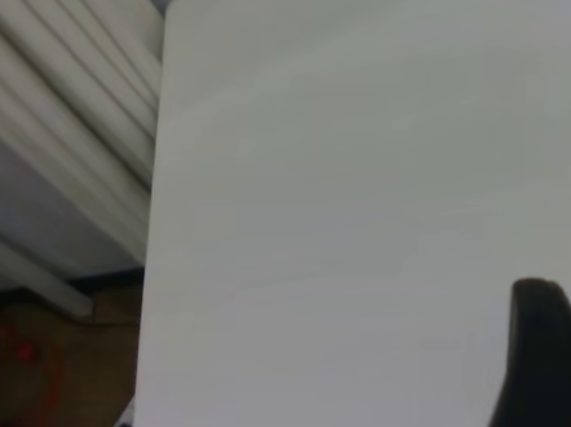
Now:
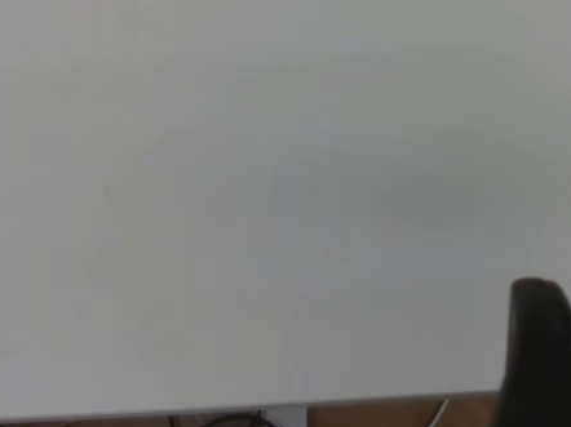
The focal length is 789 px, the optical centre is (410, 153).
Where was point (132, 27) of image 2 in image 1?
[289, 271]
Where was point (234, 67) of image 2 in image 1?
[373, 298]
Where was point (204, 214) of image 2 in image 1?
out of view
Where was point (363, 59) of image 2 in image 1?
[474, 281]
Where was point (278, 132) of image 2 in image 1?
[415, 353]
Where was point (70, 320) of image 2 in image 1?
out of view
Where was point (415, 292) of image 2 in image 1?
out of view
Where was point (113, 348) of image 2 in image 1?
out of view
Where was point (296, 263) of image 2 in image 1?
out of view
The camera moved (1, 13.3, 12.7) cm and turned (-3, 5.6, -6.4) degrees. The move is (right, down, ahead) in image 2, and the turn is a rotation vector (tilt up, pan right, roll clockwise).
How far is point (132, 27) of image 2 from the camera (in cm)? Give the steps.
Same point in image 1: (289, 271)
Lens distortion: small
Without the rotation = (289, 271) rotated by (3, -5.6, 6.4) degrees = (199, 212)
Parallax in y = 212 - 27 = 185 px
Pixels from centre = 212 - 153 = 59 px
Depth = (focal length · move down - pixels from centre · move ahead) / parallax = (789 · 13.3 - 59 · 12.7) / 185 = (10493.7 - 749.3) / 185 = 9744.4 / 185 = 52.7 cm
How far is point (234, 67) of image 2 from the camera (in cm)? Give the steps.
Same point in image 1: (373, 298)
Lens distortion: small
Without the rotation = (373, 298) rotated by (3, -5.6, 6.4) degrees = (282, 248)
Parallax in y = 248 - 67 = 181 px
Pixels from centre = 248 - 153 = 95 px
Depth = (focal length · move down - pixels from centre · move ahead) / parallax = (789 · 13.3 - 95 · 12.7) / 181 = (10493.7 - 1206.5) / 181 = 9287.2 / 181 = 51.3 cm
